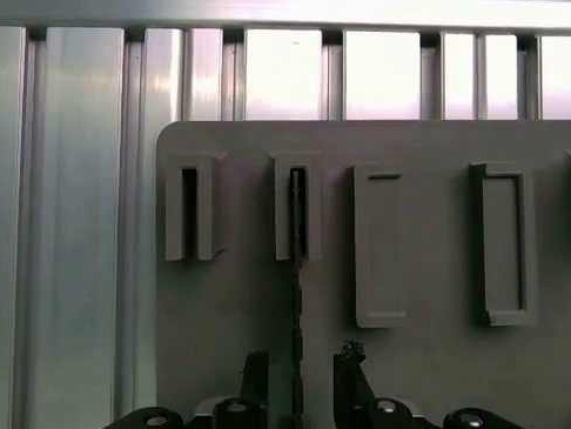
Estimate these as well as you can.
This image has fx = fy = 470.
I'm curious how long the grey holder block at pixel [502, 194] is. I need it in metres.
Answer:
0.058 m
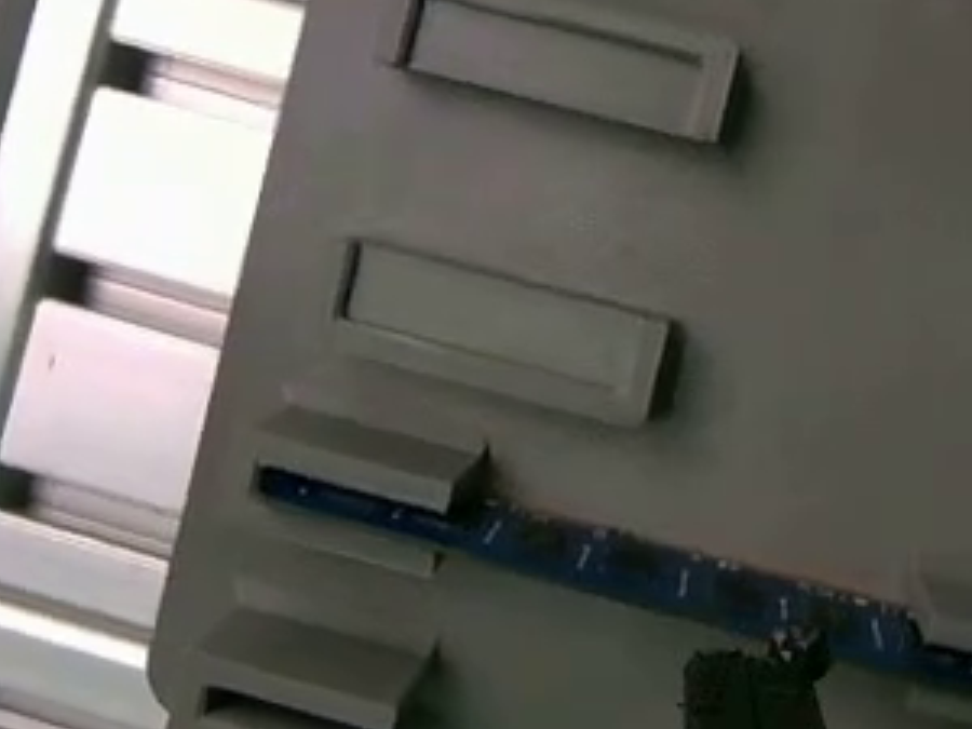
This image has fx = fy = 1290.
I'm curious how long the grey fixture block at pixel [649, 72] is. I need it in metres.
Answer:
0.056 m
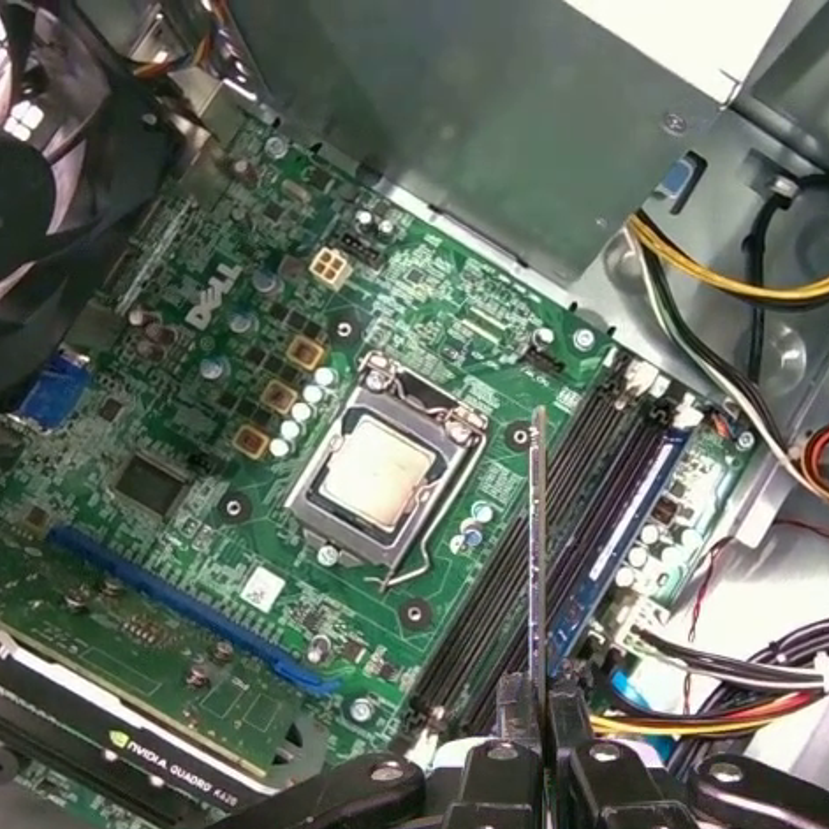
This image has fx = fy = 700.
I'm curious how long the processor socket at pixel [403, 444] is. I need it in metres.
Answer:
0.066 m
